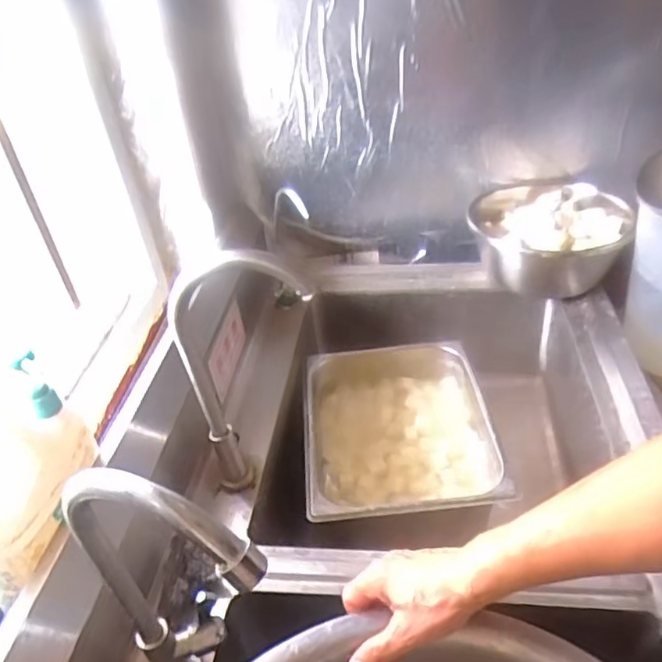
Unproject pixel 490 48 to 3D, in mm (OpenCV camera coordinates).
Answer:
(293, -520, 1106)

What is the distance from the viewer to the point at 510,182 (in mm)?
1107

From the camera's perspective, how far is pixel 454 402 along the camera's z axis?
92.5 centimetres

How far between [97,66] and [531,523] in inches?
31.78

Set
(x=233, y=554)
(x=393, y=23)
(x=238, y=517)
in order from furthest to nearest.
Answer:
(x=393, y=23) → (x=238, y=517) → (x=233, y=554)

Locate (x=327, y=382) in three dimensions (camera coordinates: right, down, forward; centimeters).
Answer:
(-0.6, 8.4, 97.3)

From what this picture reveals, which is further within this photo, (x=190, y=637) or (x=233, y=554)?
(x=190, y=637)

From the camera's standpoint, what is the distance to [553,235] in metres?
0.952

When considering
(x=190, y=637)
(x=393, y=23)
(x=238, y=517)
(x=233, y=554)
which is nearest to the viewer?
(x=233, y=554)

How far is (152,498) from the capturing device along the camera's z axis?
1.099 ft

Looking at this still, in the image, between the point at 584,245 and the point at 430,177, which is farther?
the point at 430,177

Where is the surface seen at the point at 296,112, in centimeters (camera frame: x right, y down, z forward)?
(-5.7, -36.2, 100.1)

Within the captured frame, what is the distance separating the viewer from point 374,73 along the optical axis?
103.8 centimetres

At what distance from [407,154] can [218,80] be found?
1.090 feet

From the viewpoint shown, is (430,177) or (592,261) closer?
(592,261)

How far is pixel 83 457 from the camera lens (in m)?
0.562

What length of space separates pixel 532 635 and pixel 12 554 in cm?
43.4

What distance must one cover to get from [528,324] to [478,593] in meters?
0.652

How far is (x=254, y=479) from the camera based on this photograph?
2.344ft

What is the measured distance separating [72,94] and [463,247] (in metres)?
0.711

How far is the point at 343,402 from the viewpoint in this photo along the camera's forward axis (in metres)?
0.961

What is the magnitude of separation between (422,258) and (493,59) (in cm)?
39.9

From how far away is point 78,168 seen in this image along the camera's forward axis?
3.201 ft
